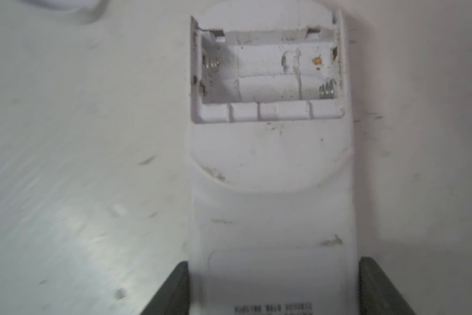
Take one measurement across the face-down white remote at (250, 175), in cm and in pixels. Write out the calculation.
True size ≈ 5.5 cm
Endpoints: (190, 175), (354, 175)
Size in pixels = 354 - 190 = 164 px
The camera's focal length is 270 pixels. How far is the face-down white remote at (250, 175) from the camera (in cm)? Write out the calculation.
Depth = focal length × true size / size in pixels = 270 × 5.5 / 164 = 9.1 cm
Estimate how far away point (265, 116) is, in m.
0.09
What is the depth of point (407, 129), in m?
0.10
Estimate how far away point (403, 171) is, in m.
0.10
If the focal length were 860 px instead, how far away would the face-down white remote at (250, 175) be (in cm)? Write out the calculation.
Depth = focal length × true size / size in pixels = 860 × 5.5 / 164 = 28.8 cm
